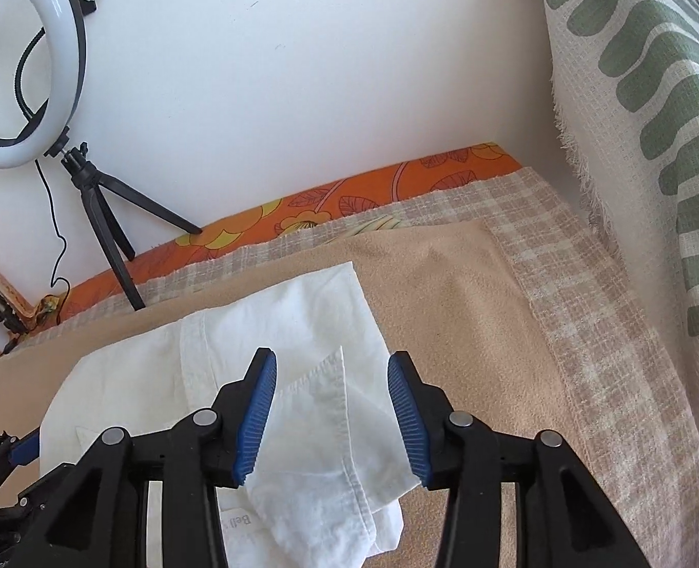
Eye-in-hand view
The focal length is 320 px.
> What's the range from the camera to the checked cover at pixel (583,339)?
~19.0 cm.
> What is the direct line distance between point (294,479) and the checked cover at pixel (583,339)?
~22.0 cm.
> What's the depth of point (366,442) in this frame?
~12.8 cm.
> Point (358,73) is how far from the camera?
~28.6 cm.
